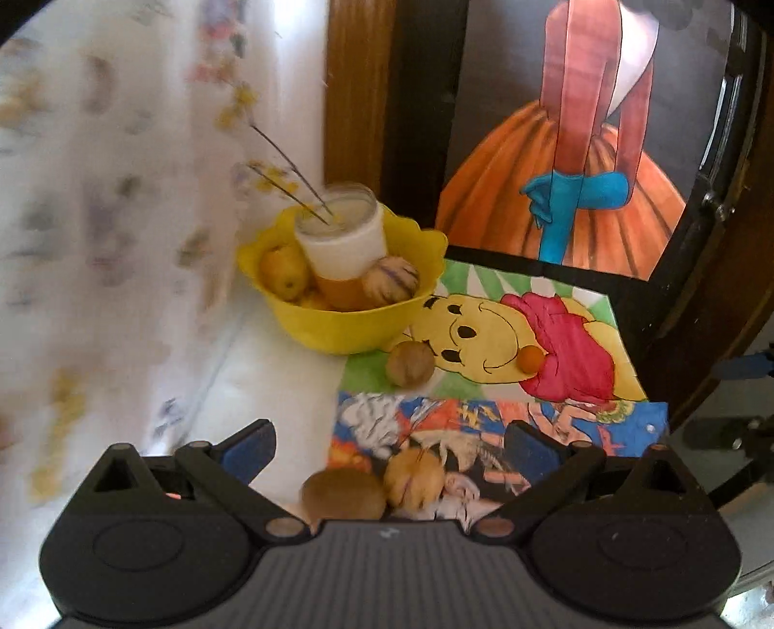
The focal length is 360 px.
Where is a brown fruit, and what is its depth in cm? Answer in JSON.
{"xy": [409, 367], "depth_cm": 34.0}
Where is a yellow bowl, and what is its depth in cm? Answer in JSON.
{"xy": [332, 333], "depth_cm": 33.3}
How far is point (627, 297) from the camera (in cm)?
80.4
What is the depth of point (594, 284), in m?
0.785
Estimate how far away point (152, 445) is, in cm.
21.3
